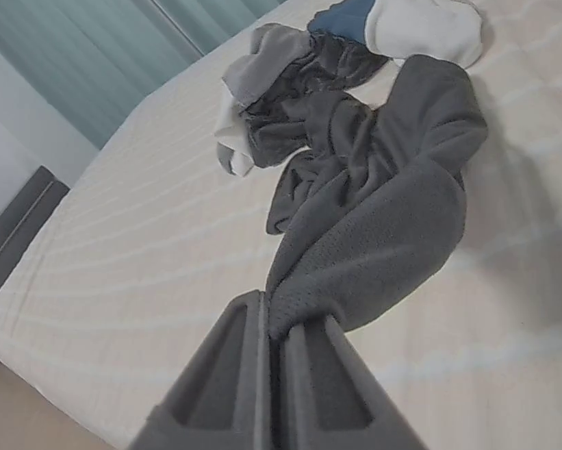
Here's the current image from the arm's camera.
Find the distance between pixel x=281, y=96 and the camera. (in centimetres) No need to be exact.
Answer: 54 centimetres
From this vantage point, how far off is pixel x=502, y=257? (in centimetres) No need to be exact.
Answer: 25 centimetres
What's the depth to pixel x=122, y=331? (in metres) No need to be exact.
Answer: 0.53 metres
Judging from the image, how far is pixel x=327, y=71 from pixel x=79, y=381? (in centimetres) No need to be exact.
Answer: 63 centimetres
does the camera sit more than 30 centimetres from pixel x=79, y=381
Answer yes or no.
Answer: yes
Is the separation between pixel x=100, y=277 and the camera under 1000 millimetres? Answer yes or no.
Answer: yes
